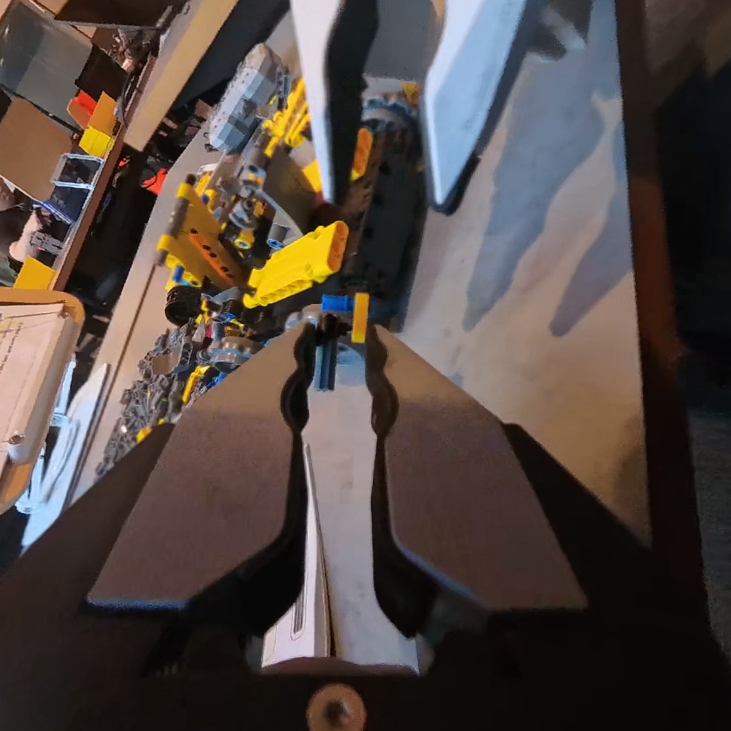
<question>what is the distance from camera to the point at (88, 480) minus the distance to the point at (414, 281)</question>
<answer>approximately 11.4 inches</answer>
<question>Am I right that the point at (571, 704) is closer to the camera than the point at (677, 122), or not? (yes/no)</question>
<answer>yes</answer>
<question>Give the range difference of the point at (37, 282) relative to the point at (301, 569).</question>
<answer>approximately 70.2 inches</answer>
<question>the camera and the point at (237, 438) more than 2 inches apart? (yes/no)</question>
<answer>yes</answer>
<question>How far do you reckon the point at (88, 480) is from the point at (414, 281)?</question>
<answer>approximately 18.1 inches</answer>
